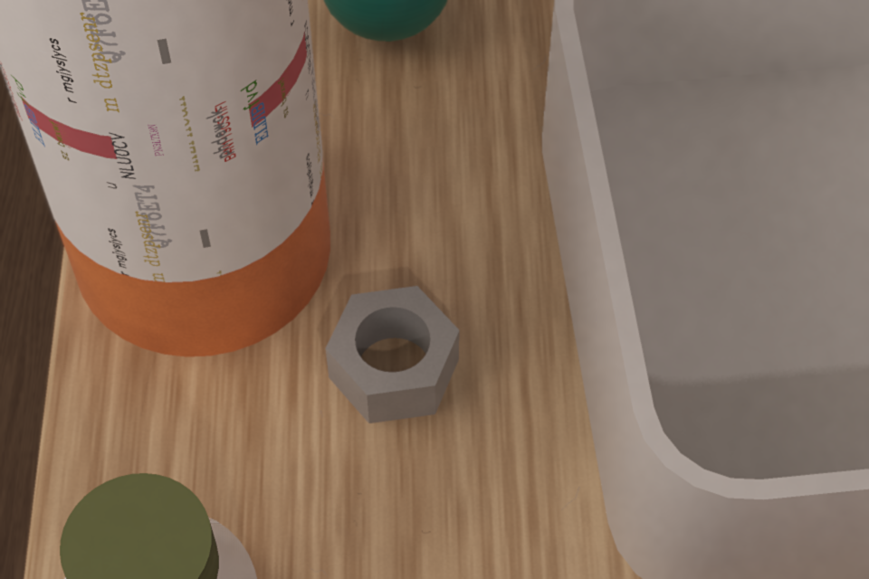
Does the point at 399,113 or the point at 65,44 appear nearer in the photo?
the point at 65,44

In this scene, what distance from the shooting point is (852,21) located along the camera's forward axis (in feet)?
1.61

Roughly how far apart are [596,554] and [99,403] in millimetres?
143

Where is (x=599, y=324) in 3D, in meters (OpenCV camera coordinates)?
(0.042, 0.009, 0.414)

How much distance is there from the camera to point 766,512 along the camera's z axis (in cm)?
37.1

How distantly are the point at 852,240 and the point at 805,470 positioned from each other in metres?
0.08

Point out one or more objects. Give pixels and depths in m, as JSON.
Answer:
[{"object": "nut", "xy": [393, 322], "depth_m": 0.454}]

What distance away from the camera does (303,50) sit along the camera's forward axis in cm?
39.0

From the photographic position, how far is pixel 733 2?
0.48m

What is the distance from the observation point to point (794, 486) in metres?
0.37

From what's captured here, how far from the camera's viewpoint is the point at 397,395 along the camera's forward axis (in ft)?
1.43

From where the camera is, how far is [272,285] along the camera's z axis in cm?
44.2

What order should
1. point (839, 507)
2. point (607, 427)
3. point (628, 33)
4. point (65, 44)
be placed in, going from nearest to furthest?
point (65, 44), point (839, 507), point (607, 427), point (628, 33)

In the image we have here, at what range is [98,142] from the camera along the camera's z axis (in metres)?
0.38

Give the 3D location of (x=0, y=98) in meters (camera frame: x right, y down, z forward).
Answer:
(-0.373, -0.165, 1.387)

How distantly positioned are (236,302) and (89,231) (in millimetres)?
47

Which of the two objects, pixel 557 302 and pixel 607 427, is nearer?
pixel 607 427

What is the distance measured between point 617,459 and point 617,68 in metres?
0.15
